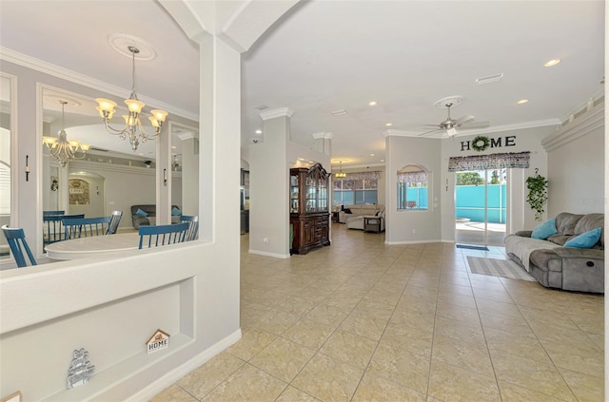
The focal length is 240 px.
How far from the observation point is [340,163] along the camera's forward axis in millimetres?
11797

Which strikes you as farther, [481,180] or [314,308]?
[481,180]

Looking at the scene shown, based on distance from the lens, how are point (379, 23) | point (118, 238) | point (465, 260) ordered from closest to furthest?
point (379, 23)
point (118, 238)
point (465, 260)

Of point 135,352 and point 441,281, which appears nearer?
point 135,352

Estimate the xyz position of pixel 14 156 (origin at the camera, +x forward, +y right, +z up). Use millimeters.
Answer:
(2812, -3393, 524)

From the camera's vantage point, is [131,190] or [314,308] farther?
[131,190]

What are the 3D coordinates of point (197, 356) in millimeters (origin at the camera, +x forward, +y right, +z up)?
(1772, -790, -1152)

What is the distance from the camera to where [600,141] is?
3.90 metres

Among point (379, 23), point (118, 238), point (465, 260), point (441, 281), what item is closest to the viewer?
point (379, 23)

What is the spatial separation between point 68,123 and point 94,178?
15.1 ft

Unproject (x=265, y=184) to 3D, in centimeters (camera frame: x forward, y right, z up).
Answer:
(514, -83, 35)

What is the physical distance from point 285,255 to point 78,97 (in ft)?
13.6

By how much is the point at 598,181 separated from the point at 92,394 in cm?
672

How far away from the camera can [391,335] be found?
85.7 inches

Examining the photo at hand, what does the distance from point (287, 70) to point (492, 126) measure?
553cm

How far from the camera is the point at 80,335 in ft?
4.56

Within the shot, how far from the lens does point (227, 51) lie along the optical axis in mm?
2021

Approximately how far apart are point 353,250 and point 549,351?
3.94m

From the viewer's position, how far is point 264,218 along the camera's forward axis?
5.14m

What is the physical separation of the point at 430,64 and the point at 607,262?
2.98 m

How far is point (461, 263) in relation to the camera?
4.55m

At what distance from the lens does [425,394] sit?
1.51 m

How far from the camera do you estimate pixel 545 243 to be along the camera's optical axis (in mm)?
3920
